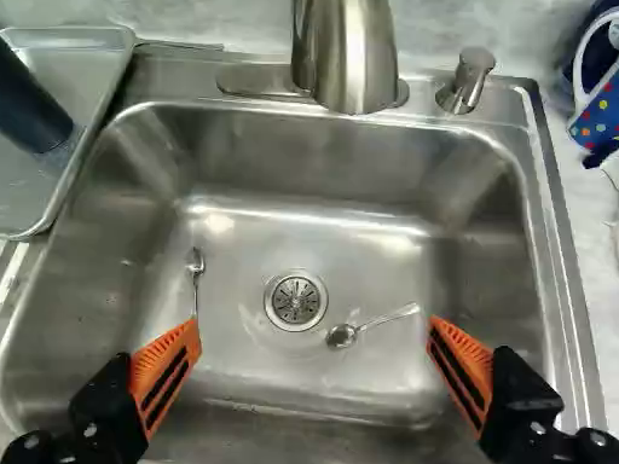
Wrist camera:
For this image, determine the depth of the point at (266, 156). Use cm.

46.7cm.

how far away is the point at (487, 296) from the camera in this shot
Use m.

0.373m.

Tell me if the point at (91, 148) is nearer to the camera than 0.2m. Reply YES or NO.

NO.

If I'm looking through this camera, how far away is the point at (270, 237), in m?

0.548m.

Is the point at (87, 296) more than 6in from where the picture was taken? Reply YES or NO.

YES.

